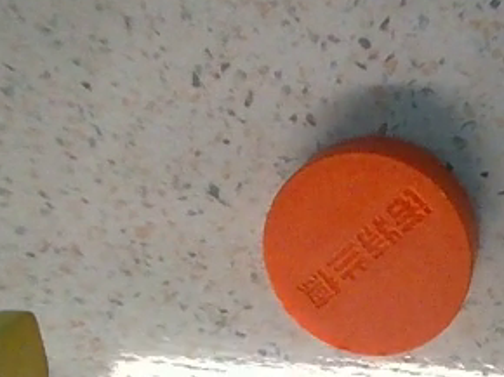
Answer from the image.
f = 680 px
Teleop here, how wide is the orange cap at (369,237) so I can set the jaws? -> about 5.0cm
